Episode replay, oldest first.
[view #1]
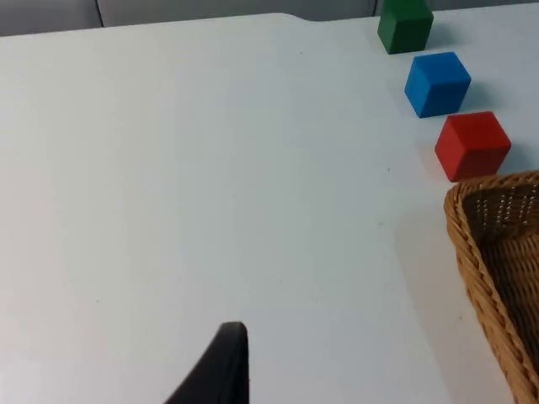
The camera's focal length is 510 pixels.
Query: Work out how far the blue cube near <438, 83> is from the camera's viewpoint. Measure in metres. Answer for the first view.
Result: 0.564 meters
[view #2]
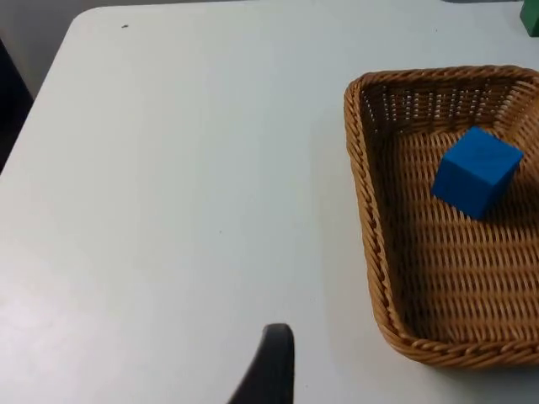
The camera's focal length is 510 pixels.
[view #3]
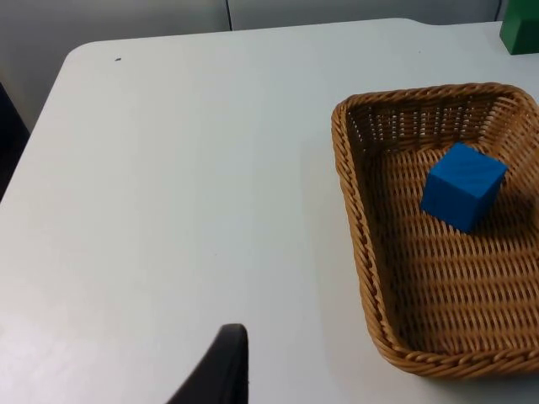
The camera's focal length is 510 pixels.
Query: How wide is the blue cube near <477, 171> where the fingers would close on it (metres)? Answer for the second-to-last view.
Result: 0.063 meters
